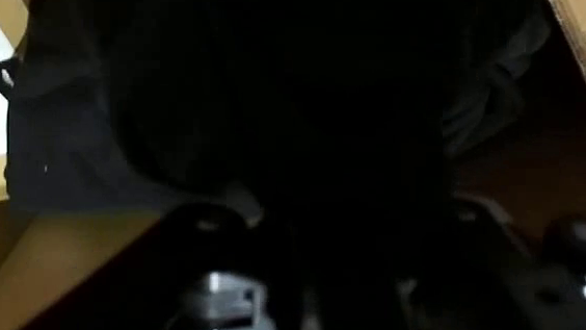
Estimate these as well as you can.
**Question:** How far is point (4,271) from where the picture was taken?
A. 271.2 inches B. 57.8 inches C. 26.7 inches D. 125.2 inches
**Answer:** C.

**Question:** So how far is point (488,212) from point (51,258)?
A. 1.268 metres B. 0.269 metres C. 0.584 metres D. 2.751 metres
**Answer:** C.

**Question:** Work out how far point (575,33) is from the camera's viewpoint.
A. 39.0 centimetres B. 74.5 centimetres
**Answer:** A.

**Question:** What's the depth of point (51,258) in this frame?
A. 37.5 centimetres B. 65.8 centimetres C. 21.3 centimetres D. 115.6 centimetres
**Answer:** B.

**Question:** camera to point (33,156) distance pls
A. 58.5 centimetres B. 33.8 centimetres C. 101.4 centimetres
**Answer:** A.

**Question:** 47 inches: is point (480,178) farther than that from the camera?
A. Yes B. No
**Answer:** B.

